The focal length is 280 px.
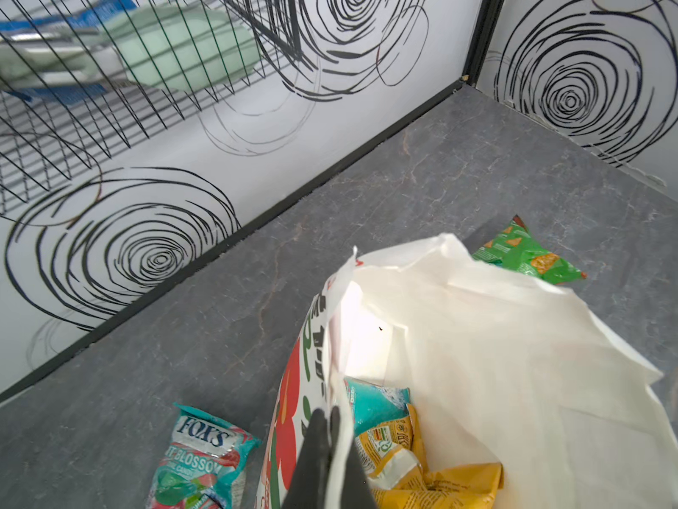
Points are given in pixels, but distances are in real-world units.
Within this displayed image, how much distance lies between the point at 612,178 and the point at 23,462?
3.249ft

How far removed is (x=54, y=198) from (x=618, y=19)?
2.781ft

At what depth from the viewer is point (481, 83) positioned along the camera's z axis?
698 millimetres

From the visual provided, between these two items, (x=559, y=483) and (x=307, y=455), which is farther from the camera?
(x=559, y=483)

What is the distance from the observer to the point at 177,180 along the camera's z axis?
1.387 feet

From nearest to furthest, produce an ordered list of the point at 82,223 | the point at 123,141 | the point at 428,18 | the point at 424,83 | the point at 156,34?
the point at 156,34, the point at 123,141, the point at 82,223, the point at 428,18, the point at 424,83

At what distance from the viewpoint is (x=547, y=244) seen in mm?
460

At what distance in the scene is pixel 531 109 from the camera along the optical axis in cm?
63.8

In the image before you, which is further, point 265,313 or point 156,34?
point 265,313

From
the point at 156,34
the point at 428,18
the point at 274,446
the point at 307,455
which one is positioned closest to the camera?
the point at 307,455

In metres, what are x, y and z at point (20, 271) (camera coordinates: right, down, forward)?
(-0.425, 0.021, 0.365)

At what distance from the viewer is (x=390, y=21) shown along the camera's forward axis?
476 millimetres

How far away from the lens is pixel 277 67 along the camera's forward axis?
0.411 m

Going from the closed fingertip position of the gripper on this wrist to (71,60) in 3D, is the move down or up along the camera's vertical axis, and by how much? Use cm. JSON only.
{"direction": "up", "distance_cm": 14.7}

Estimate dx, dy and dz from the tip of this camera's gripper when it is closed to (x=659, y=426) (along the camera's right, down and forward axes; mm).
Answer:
(157, 26, 46)

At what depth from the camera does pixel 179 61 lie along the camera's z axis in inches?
6.75

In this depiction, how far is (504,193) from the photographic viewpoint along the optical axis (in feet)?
1.672

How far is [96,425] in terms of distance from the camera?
1.268 feet

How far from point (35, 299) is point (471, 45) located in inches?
35.72

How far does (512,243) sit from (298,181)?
0.382 meters

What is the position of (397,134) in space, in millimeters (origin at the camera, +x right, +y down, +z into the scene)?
(120, -232, 597)

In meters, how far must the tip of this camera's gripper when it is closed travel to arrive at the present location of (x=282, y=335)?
0.346

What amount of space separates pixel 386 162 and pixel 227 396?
467 mm

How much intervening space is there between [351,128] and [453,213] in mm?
252

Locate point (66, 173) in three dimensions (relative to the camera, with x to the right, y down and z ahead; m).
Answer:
(-0.328, -0.091, 0.333)

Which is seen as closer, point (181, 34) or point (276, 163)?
point (181, 34)

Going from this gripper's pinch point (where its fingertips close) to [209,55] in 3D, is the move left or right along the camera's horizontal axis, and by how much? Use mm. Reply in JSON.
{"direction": "left", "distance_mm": 80}
